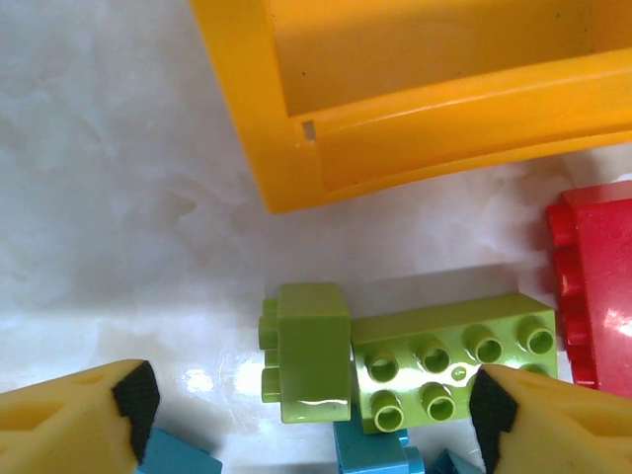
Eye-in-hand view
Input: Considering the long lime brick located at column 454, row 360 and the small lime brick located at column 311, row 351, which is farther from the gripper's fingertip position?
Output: the long lime brick
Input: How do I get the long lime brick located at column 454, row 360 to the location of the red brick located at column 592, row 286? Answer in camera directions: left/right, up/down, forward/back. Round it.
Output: right: 4 cm, up: 2 cm, back: 1 cm
